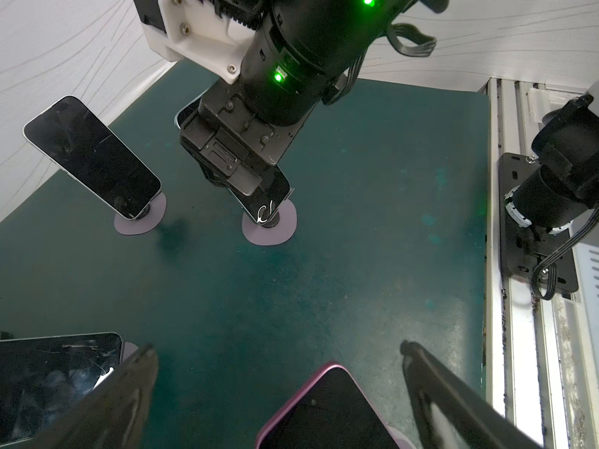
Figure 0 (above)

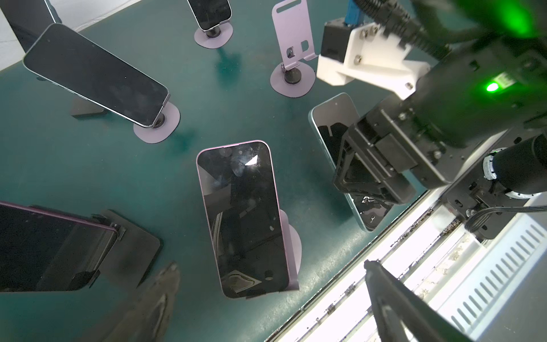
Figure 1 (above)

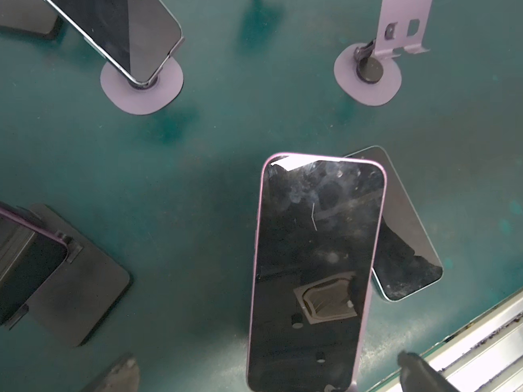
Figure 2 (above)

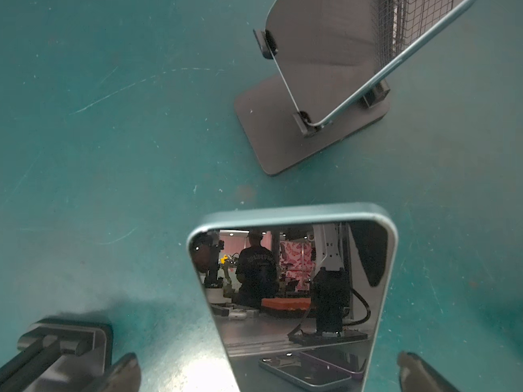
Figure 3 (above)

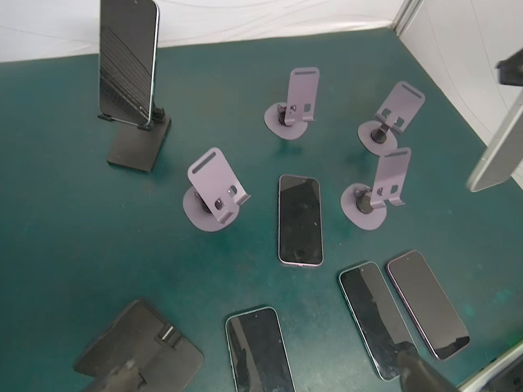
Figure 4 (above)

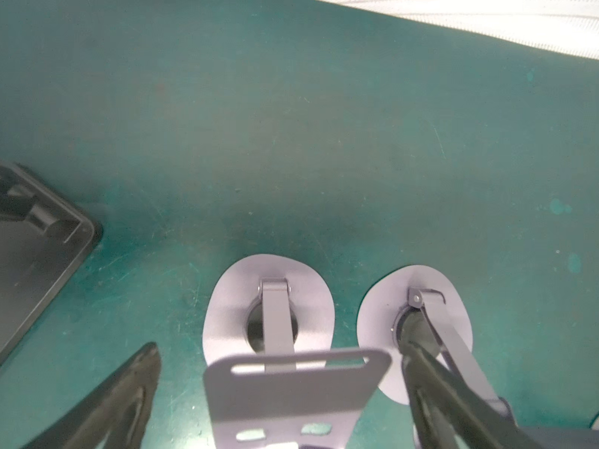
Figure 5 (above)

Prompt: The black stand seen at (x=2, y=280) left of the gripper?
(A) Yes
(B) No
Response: (A)

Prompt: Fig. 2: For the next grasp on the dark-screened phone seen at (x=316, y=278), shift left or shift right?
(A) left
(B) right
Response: (B)

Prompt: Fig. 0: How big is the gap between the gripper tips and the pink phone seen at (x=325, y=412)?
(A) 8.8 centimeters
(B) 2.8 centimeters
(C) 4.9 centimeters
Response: (A)

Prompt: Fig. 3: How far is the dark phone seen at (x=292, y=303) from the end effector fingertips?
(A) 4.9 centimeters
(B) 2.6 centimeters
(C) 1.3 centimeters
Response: (B)

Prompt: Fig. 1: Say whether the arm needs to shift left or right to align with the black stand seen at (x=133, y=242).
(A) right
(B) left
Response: (B)

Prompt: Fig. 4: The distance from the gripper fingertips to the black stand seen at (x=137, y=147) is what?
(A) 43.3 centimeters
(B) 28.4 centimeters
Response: (A)

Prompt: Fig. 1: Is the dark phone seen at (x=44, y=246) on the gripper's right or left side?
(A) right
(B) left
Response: (B)

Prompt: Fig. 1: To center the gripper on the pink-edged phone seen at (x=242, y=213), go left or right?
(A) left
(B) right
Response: (A)

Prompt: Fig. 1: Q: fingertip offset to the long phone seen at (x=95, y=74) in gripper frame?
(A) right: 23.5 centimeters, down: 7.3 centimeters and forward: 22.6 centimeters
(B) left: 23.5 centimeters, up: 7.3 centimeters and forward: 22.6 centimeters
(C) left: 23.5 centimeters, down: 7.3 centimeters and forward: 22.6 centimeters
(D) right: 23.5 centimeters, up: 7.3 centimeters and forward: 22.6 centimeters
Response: (B)

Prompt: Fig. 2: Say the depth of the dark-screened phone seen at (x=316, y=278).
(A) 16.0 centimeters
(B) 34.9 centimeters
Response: (A)

